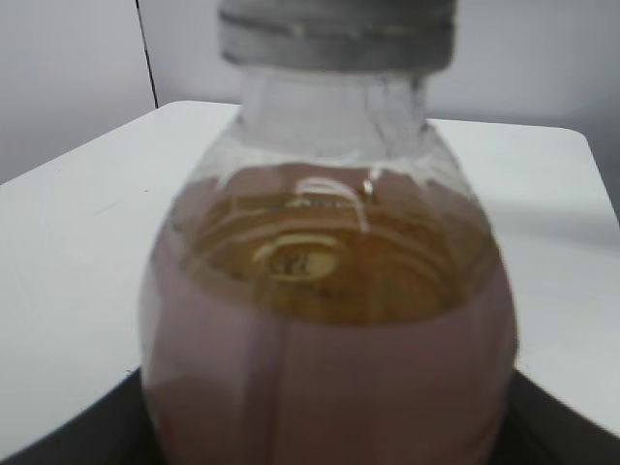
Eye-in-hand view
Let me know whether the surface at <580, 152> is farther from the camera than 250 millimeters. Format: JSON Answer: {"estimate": true}
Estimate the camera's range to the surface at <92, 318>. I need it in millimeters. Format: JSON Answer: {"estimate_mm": 306}
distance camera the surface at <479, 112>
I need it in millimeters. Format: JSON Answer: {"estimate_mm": 623}
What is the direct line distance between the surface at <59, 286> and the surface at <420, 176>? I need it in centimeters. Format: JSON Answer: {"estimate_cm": 32.8}
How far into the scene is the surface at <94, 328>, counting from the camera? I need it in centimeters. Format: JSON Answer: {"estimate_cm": 29.7}
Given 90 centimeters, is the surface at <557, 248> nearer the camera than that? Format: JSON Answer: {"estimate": true}
